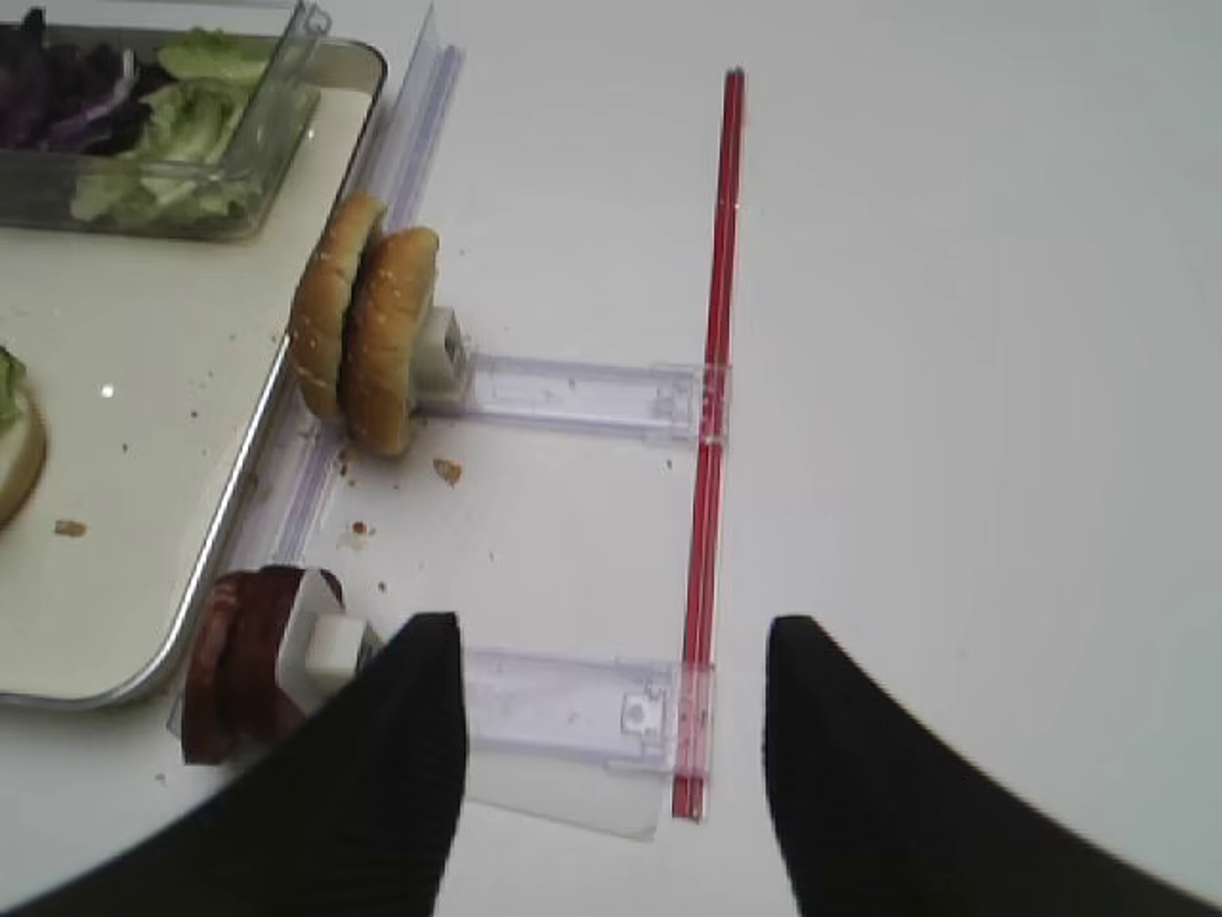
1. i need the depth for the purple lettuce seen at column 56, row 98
Close to 18.5 inches.
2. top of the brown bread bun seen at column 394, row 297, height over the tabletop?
Its top is 3.1 inches up.
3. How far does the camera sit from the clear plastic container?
That's 17.5 inches.
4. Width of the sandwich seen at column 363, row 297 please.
It measures about 1.8 inches.
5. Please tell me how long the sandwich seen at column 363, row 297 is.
Maybe 3.5 inches.
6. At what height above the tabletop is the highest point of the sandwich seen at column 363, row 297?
It reaches 3.7 inches.
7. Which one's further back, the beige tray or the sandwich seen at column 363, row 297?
The beige tray lies farther out.
